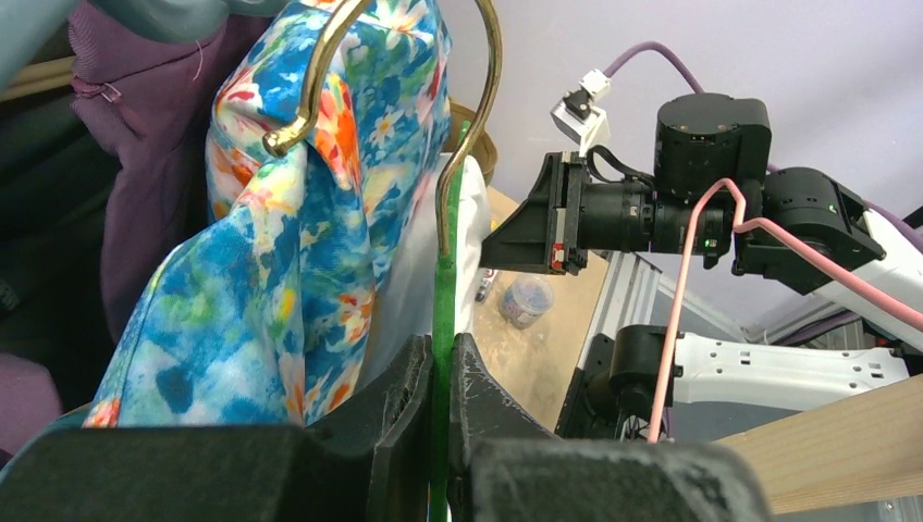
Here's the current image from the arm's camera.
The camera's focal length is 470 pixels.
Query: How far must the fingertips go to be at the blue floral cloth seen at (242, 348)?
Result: 2.3 inches.
